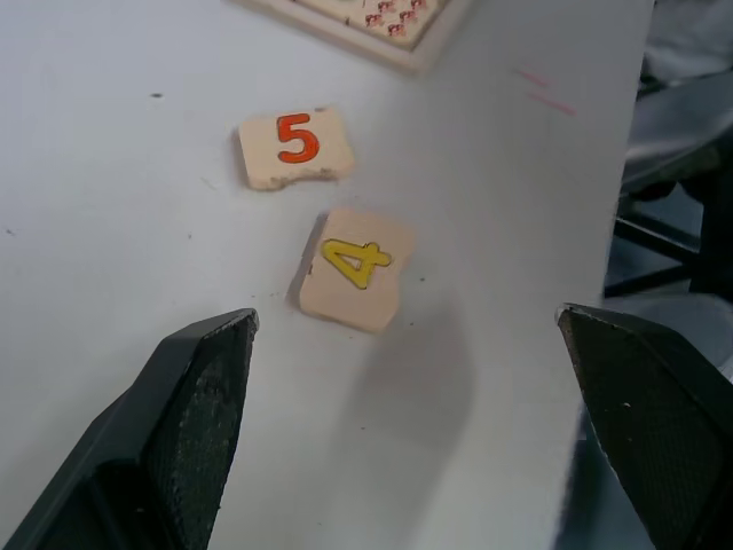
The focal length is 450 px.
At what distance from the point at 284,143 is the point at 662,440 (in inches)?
4.98

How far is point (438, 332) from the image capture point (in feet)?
0.424

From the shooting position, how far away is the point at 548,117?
0.577ft

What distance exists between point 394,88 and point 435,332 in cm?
9.8

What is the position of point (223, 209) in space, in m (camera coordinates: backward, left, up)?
(-0.139, 0.044, 0.020)

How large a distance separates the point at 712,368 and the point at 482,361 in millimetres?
63

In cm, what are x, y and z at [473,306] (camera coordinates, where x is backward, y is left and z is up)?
(-13.4, -3.2, -1.0)

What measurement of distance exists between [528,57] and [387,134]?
0.263ft

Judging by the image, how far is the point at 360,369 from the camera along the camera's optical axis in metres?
0.122

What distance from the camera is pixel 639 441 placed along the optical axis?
7.4 centimetres

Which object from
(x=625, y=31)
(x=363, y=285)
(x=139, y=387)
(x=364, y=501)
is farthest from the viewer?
(x=625, y=31)

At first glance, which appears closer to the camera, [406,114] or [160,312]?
[160,312]

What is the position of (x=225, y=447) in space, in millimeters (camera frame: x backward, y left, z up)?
(-80, 25, -31)

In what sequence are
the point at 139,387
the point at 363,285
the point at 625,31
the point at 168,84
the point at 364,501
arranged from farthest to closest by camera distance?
1. the point at 625,31
2. the point at 168,84
3. the point at 363,285
4. the point at 364,501
5. the point at 139,387

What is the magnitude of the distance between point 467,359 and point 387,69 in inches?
4.61

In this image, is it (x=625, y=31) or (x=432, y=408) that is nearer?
(x=432, y=408)

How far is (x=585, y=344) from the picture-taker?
0.305ft

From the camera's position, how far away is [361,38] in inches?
7.07

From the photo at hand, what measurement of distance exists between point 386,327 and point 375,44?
0.120m

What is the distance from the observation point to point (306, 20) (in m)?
0.181

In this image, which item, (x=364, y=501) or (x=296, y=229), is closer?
(x=364, y=501)

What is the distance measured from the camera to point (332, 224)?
138 mm

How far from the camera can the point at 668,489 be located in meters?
0.067
